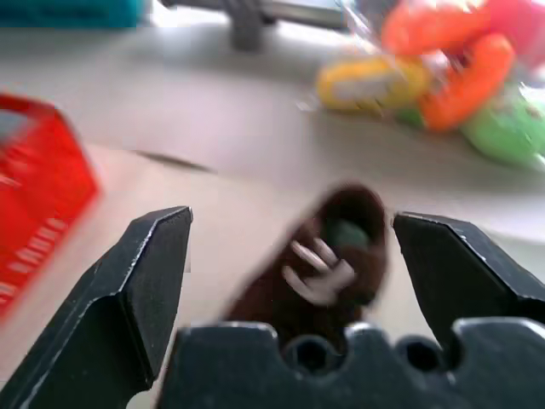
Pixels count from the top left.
For this image, determine the depth of the spot at (108, 327).
[a] 11.7 centimetres
[b] 6.0 centimetres
[c] 3.1 centimetres
[d] 22.7 centimetres
-> b
Taking depth into account, what's the distance between the spot at (380, 109) and the spot at (431, 217)?
[a] 37.6 centimetres
[b] 21.6 centimetres
-> b
Say which is nearer to the lens: the spot at (497, 139) or the spot at (169, 222).
[a] the spot at (169, 222)
[b] the spot at (497, 139)
-> a
The spot at (380, 109) is how far from the camera?
[a] 53.5 centimetres
[b] 27.9 centimetres
[c] 7.6 centimetres
[d] 14.5 centimetres
-> b
What's the distance from my viewpoint to the spot at (210, 348)?
[a] 2.5 centimetres
[b] 5.4 centimetres
-> b
Need depth of the spot at (157, 376) from the camera.
[a] 6.8 centimetres
[b] 3.8 centimetres
-> a
What distance is the spot at (431, 217) from the camera at?
[a] 8.6 centimetres
[b] 4.0 centimetres
-> a
